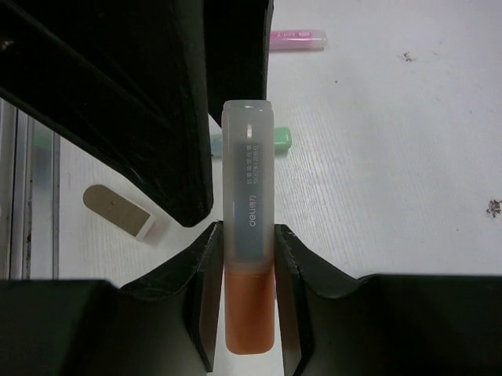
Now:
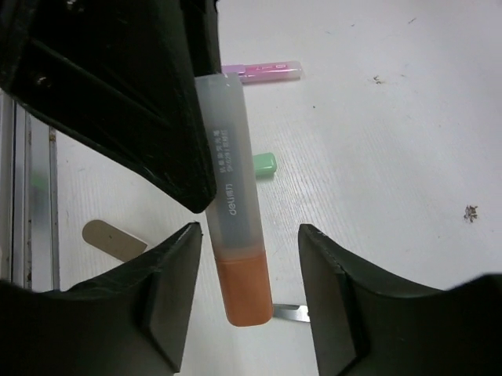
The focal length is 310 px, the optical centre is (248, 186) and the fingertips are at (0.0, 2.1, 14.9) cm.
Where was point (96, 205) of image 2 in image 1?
[100, 170]
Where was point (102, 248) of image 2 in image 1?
[103, 215]
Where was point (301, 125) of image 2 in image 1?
[321, 100]
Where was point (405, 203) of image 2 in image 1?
[425, 191]
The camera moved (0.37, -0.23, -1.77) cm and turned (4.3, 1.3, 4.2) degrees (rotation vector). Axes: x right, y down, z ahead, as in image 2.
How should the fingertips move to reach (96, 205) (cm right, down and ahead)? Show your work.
Match in image 1: (100, 170)
Lens distortion: small
Corrected for the turn = (100, 170) rotated by (-4.3, -1.3, -4.2) degrees = (91, 204)
Parallax in x = 91 - 96 = -5 px, too small to triangulate
Depth by eye: about 33.4 cm
Right of the camera = (x - centre x) * depth / focal length = (96 - 248) * 33.4 / 310 = -16.4 cm
Down from the camera = (y - centre y) * depth / focal length = (205 - 186) * 33.4 / 310 = 2.0 cm
Offset = (right, down, depth) - fingertips = (-16.4, 2.0, 33.4) - (0.0, 2.1, 14.9) = (-16.4, -0.1, 18.5) cm
Between the fingers? no
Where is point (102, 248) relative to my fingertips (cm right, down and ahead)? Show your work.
Match in image 1: (103, 215)
Lens distortion: small
Corrected for the turn = (103, 215) rotated by (-4.3, -1.3, -4.2) degrees = (96, 250)
Parallax in x = 96 - 102 = -6 px, too small to triangulate
Depth by eye: about 28.0 cm
Right of the camera: about -13.3 cm
Down from the camera: about 5.7 cm
Offset = (right, down, depth) - fingertips = (-13.3, 5.7, 28.0) - (0.0, 2.1, 14.9) = (-13.3, 3.6, 13.1) cm
Between the fingers? no
